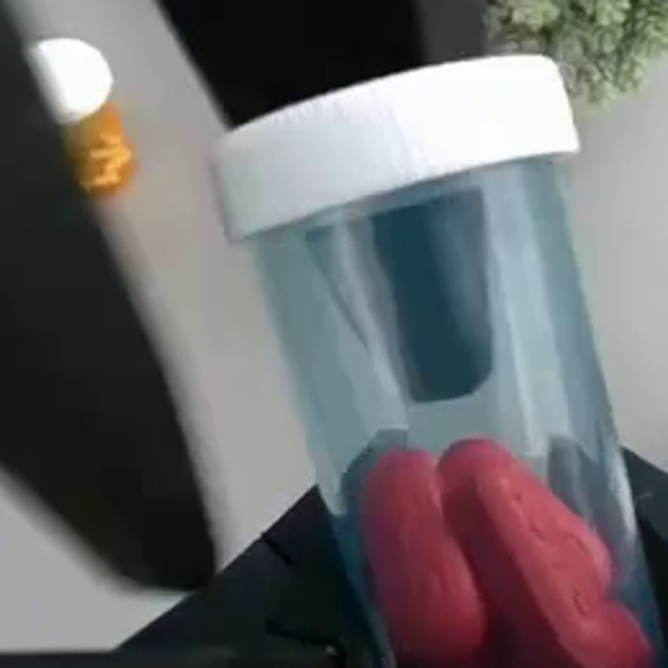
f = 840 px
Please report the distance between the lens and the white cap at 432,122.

The distance between the lens and the white cap at 432,122 is 61 mm.

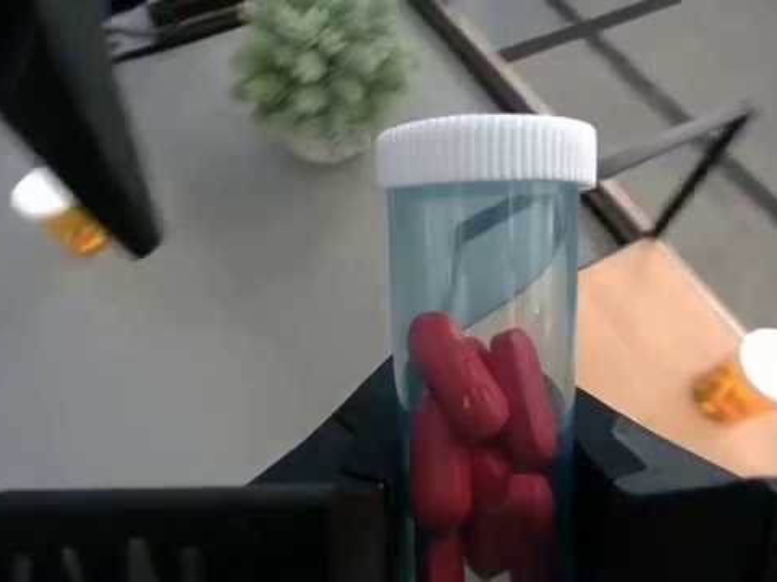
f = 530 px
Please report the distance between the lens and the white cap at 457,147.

The distance between the lens and the white cap at 457,147 is 59 mm.

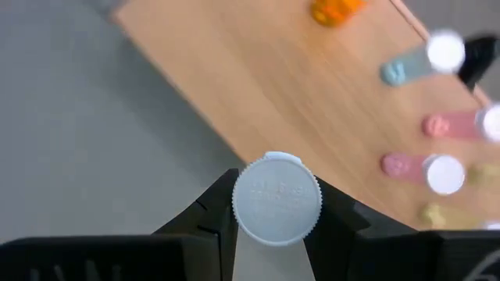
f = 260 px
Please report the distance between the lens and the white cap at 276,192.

The distance between the lens and the white cap at 276,192 is 74 mm.

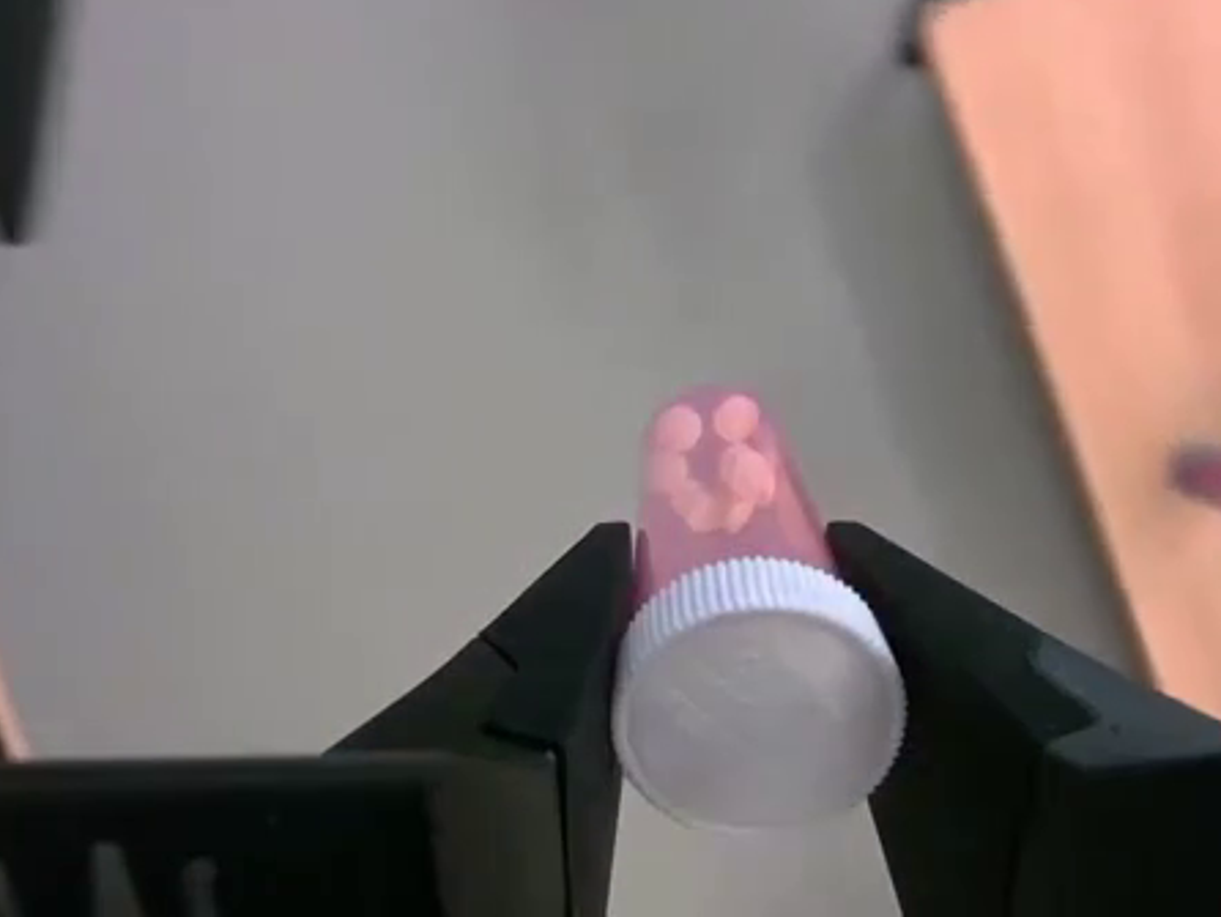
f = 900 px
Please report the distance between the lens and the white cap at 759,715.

The distance between the lens and the white cap at 759,715 is 77 mm.

